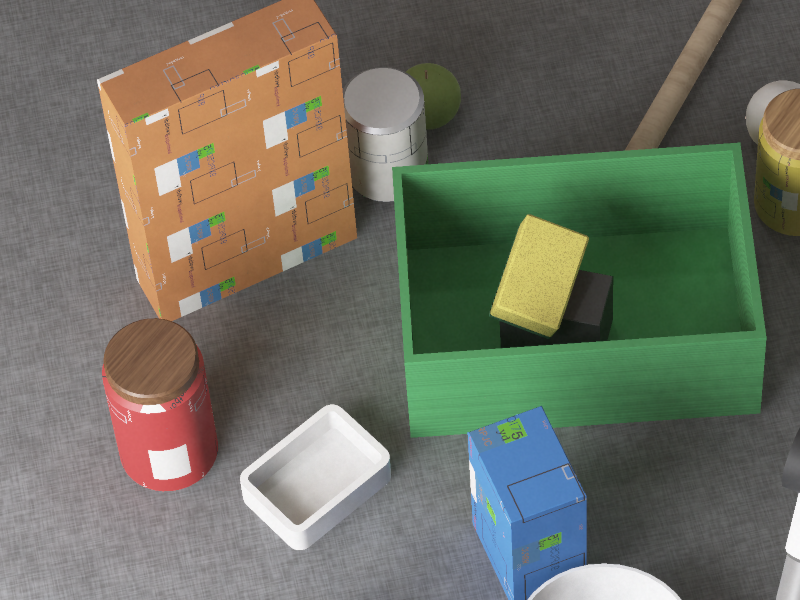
Estimate how far the jar near (160, 404) lies from the tray near (315, 477) in the physical scene.
a: 0.37 metres
b: 0.18 metres
Answer: b
Estimate depth: the spot at (131, 123).
a: 2.74 metres
b: 1.43 metres
Answer: a
Under 7 metres from the camera, the can near (383, 128)?
a: No
b: Yes
Answer: b
Work out how far the can near (383, 128) is from the box near (526, 502).
a: 0.84 metres
b: 0.42 metres
Answer: b
What's the range from the camera to the jar near (160, 404)?
a: 2.78 metres
b: 5.43 metres
Answer: a
